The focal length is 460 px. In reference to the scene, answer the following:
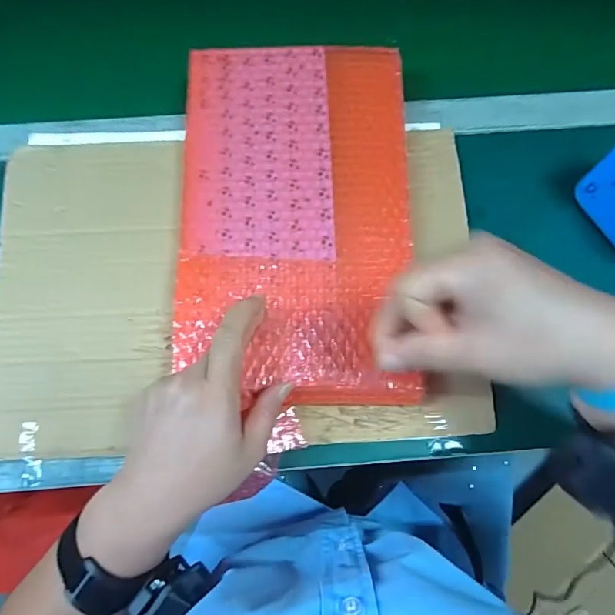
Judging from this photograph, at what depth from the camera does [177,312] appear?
350 millimetres

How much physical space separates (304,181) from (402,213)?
0.284 feet

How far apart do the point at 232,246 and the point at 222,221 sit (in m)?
0.025

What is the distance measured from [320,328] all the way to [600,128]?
1.066ft

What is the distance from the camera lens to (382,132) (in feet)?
1.368

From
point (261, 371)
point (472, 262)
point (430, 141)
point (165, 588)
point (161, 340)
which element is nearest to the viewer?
point (472, 262)

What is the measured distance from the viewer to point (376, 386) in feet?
1.116

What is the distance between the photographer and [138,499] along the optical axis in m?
0.273

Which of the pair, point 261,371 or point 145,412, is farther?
point 261,371

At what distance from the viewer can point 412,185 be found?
43.5 centimetres

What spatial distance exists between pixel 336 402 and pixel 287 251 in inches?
5.03

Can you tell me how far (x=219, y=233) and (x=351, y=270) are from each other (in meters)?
0.111

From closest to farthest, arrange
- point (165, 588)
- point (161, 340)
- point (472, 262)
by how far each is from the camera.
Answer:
point (472, 262), point (165, 588), point (161, 340)

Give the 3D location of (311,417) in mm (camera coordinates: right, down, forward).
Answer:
(3, 89, 357)

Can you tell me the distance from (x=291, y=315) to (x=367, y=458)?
13.1 cm

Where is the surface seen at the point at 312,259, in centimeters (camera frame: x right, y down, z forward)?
(0.4, -3.6, 37.3)

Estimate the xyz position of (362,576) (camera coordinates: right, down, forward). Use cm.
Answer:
(3.3, 16.1, 25.4)

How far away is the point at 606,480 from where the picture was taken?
233 millimetres

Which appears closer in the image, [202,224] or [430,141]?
[202,224]

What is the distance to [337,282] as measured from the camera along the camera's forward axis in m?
0.363

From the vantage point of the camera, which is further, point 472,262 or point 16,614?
point 16,614

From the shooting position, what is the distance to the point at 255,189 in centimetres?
39.7

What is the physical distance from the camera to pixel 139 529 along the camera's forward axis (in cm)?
27.0
